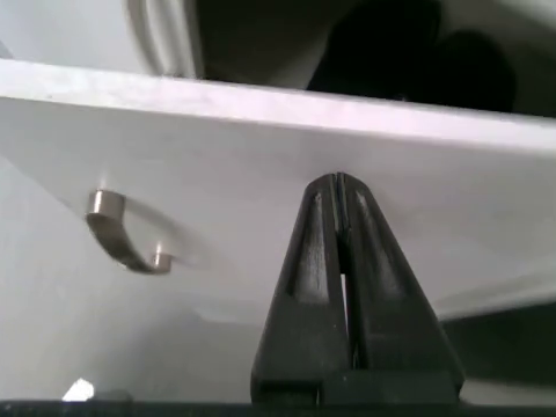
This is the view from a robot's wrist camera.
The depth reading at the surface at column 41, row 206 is 91 cm.
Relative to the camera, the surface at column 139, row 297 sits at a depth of 86 cm.
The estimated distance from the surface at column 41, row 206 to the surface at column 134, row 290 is 29 cm.
